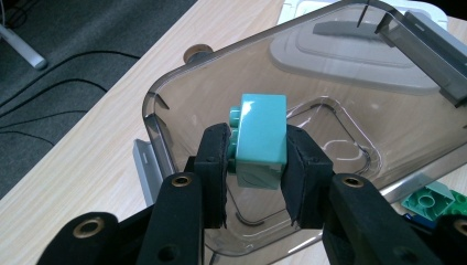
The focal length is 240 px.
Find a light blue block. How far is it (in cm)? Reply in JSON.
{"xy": [258, 118], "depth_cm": 10.2}
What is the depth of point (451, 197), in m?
0.231
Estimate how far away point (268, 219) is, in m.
0.268
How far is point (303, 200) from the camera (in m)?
0.076
